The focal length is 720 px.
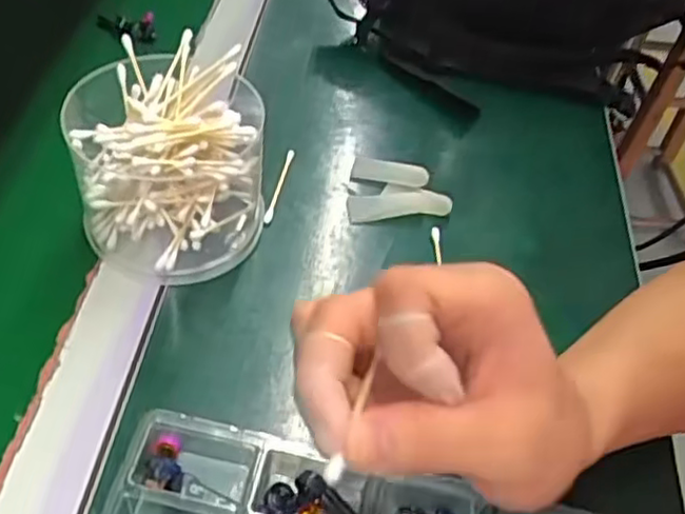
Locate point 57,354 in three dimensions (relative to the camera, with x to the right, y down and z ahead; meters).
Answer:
(-0.153, 0.052, 0.385)

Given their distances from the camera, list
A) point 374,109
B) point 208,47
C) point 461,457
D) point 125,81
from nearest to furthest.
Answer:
point 461,457 < point 125,81 < point 374,109 < point 208,47

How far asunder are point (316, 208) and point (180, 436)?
18.9cm

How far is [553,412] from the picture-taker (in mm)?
248

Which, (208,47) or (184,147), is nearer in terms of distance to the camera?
(184,147)

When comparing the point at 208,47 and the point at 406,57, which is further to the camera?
the point at 208,47

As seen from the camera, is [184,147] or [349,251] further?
[349,251]

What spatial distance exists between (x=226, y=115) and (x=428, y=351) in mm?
256

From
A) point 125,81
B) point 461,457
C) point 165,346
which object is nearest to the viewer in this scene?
point 461,457

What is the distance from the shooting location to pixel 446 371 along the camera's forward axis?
235mm

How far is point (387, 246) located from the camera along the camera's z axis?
0.462m

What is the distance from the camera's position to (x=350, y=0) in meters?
0.704

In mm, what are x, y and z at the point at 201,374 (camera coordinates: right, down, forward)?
(-75, 62, 381)

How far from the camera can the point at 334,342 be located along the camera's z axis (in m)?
0.239

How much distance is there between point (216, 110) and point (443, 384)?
26.1cm

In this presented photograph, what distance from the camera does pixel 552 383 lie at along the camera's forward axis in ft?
0.827

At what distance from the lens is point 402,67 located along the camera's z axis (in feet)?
1.999

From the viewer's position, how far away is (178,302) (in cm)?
40.8

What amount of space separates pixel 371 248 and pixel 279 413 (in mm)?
132

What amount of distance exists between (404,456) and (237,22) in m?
0.557

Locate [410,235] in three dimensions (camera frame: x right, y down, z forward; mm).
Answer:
(44, -14, 470)

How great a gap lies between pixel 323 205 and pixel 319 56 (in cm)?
17.6

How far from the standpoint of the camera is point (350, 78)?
1.936 ft
